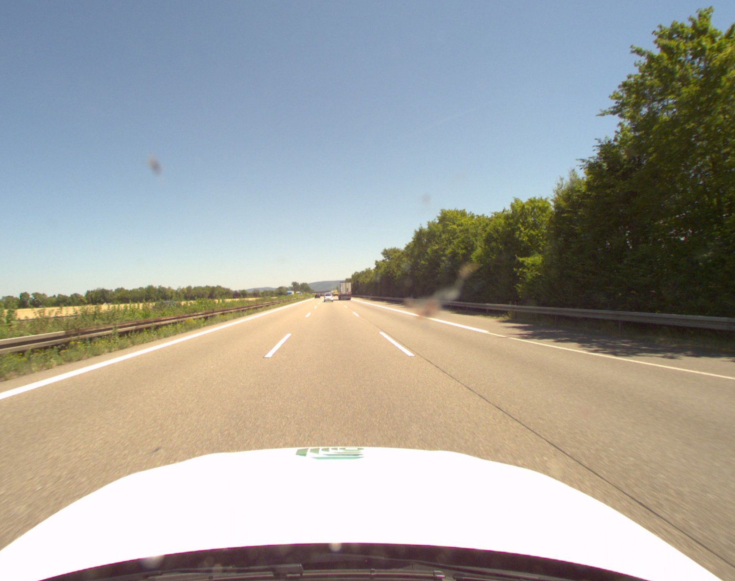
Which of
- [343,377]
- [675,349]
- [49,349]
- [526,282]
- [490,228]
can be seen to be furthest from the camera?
[490,228]

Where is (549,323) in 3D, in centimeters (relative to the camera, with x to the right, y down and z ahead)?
(810, 146, 1998)

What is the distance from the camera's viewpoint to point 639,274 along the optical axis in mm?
15488

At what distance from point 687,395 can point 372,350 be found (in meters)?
6.42

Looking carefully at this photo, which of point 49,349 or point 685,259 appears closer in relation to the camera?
point 49,349

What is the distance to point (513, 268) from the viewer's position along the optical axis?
25729 mm

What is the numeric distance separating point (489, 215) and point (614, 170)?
21564 mm

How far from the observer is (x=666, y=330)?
1437 cm

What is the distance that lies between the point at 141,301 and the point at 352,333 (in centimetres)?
934

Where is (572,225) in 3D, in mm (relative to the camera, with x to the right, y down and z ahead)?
(9068, -2908, 19955)

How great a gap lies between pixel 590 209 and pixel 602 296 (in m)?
3.55

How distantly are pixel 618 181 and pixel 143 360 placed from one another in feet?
55.0

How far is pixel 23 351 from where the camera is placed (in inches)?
337

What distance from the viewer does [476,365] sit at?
345 inches

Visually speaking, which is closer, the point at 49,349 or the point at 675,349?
the point at 49,349

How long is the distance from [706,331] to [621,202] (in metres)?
5.47

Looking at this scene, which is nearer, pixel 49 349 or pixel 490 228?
pixel 49 349

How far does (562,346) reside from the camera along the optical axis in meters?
11.7

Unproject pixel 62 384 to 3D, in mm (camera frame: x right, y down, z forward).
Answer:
(-5350, 1636, 6810)

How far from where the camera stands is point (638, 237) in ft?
53.8

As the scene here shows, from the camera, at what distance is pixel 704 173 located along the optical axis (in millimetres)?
13246

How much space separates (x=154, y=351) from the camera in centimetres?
1089

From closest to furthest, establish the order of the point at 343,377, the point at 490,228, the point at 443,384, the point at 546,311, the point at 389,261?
1. the point at 443,384
2. the point at 343,377
3. the point at 546,311
4. the point at 490,228
5. the point at 389,261
